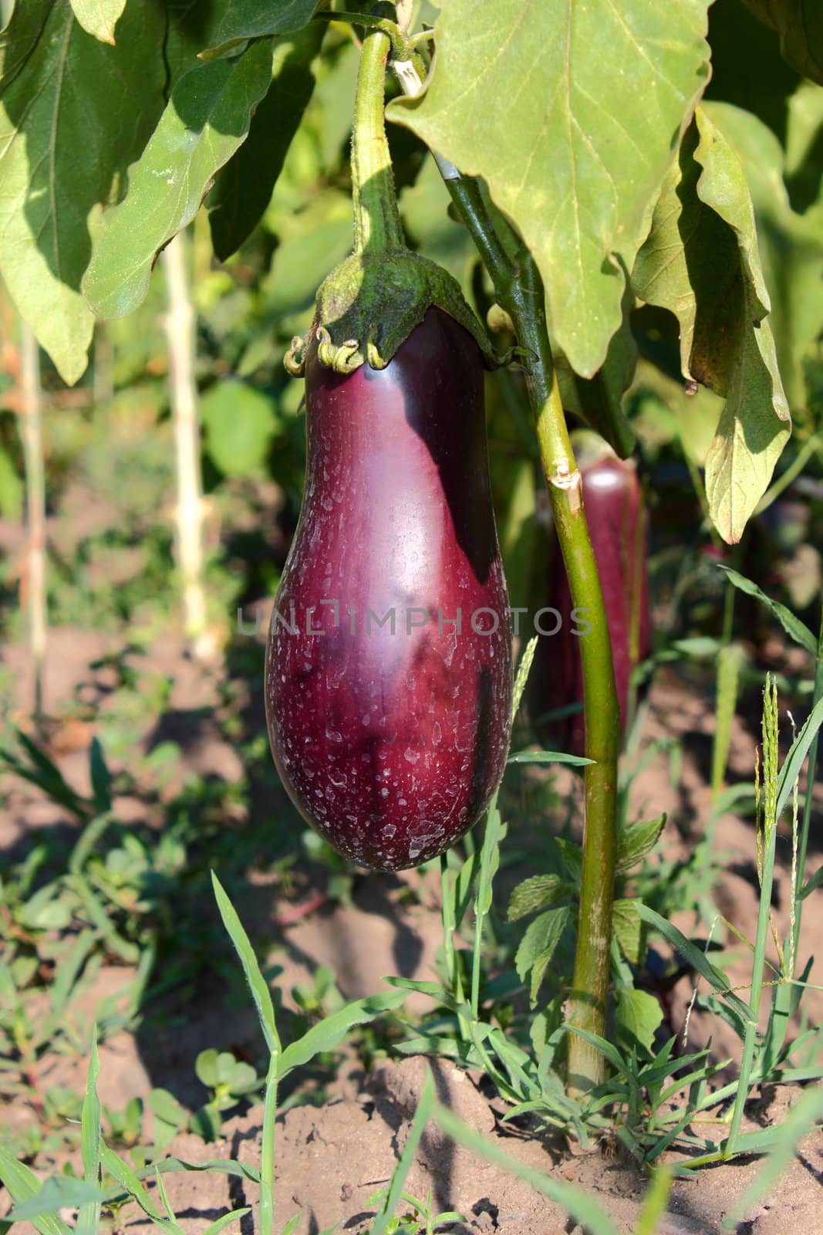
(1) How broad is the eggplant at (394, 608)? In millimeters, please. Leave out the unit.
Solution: 72
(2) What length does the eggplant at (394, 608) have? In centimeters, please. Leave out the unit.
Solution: 17.4
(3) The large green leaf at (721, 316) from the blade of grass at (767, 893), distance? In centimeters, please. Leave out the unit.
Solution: 18.0
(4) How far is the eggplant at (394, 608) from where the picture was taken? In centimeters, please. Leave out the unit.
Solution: 52.9
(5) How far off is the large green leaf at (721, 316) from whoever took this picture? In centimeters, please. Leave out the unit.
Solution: 54.5
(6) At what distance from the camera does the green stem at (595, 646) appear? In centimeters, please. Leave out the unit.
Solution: 54.0
